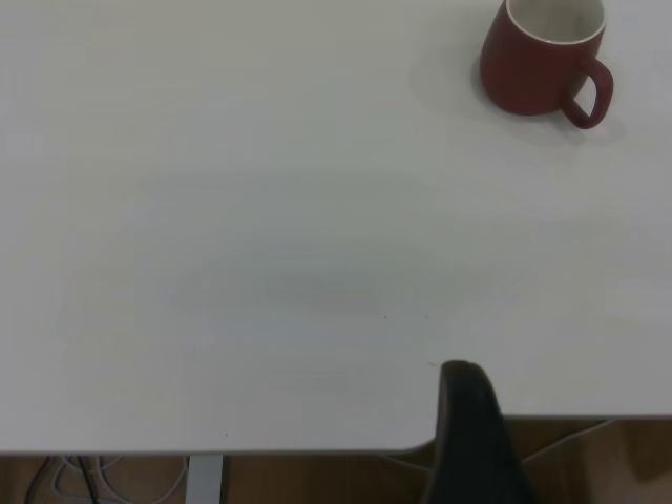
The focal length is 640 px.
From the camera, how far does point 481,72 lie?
0.58m

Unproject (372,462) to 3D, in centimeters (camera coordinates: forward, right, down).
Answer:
(124.5, 5.6, 39.2)

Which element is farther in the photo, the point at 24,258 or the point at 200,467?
the point at 200,467

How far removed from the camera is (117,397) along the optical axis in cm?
46.4

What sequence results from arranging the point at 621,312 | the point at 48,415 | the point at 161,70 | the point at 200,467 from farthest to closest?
1. the point at 200,467
2. the point at 161,70
3. the point at 621,312
4. the point at 48,415

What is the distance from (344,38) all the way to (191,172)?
0.650 feet

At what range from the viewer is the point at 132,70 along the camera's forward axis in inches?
22.95

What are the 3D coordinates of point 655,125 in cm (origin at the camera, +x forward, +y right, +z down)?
(57.8, 27.8, -12.0)

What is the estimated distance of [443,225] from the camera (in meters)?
0.53

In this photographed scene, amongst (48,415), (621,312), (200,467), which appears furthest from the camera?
(200,467)

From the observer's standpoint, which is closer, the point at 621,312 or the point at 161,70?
the point at 621,312

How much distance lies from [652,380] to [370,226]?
0.24m

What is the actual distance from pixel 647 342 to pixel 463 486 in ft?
1.54

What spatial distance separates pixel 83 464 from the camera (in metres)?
1.28

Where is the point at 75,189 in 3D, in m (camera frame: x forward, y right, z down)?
(0.532, -0.220, -0.058)

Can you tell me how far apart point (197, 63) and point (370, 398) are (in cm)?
34.1

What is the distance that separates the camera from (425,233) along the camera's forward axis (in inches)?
20.72

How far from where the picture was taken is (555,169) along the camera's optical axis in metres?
0.56

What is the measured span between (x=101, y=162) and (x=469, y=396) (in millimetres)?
502

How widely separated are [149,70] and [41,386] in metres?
0.29

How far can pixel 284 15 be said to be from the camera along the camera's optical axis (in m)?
0.62

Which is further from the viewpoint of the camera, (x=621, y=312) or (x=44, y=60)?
(x=44, y=60)

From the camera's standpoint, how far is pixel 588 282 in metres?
0.51
